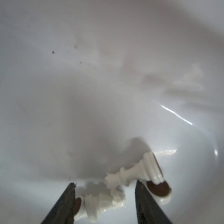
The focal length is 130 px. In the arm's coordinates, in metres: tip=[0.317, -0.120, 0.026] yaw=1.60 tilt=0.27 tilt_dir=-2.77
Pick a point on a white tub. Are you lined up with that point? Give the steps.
White tub: at (7, 96)
Going straight down, the gripper lands at: (105, 186)
Offset right in the picture ≈ -0.074 m
Offset up in the picture ≈ 0.064 m
Picture right, in the arm's axes = (cos(yaw), sin(yaw)) = (cos(1.60), sin(1.60)) = (-0.029, 1.000)
Picture up, in the arm's axes = (-sin(yaw), cos(yaw)) = (-1.000, -0.029)
Move = offset right × picture right + offset up × picture up = -0.074 × (-0.029, 1.000) + 0.064 × (-1.000, -0.029) = (-0.062, -0.076) m
Target = tip + move = (0.317, -0.120) + (-0.062, -0.076) = (0.255, -0.196) m
Distance to move = √((-0.062)² + (-0.076)²) = 0.098 m
Lined up (within 0.02 m)? 0.098 ≥ 0.02, so no
